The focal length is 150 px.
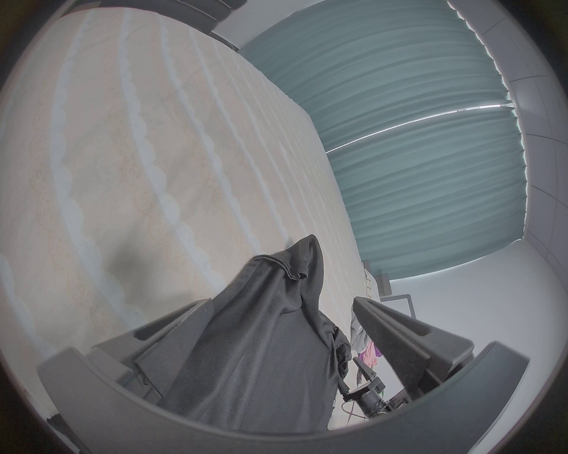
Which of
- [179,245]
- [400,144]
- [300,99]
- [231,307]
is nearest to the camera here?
[179,245]

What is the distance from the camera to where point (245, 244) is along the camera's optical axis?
0.186 metres

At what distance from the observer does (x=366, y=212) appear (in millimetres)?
1472

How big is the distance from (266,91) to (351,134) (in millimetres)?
1140

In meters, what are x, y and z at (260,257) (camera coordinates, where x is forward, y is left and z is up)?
(0.198, 0.030, -0.040)

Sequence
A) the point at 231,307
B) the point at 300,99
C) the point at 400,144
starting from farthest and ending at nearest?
the point at 300,99 → the point at 400,144 → the point at 231,307

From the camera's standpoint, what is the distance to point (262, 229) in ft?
0.726

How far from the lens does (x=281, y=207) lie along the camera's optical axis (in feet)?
0.926

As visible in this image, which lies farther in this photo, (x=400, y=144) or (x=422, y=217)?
(x=422, y=217)

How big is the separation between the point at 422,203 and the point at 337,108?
1226 mm

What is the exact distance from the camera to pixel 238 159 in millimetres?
209

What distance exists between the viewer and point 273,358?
165mm

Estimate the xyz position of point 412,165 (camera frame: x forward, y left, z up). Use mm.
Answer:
(1095, -1191, 569)

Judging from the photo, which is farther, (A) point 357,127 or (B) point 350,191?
(B) point 350,191

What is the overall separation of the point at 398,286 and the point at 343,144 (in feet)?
5.620

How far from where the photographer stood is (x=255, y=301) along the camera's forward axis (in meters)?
0.163

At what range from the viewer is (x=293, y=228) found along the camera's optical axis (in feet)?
0.990

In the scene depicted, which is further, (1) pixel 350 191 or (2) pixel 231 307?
(1) pixel 350 191

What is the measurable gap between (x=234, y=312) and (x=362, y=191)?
1.575 meters

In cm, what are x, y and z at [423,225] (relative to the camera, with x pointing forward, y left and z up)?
(125.6, -146.9, 1.2)

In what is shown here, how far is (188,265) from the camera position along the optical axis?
0.119m

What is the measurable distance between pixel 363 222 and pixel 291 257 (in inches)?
60.28

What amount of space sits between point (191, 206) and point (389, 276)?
218.2cm
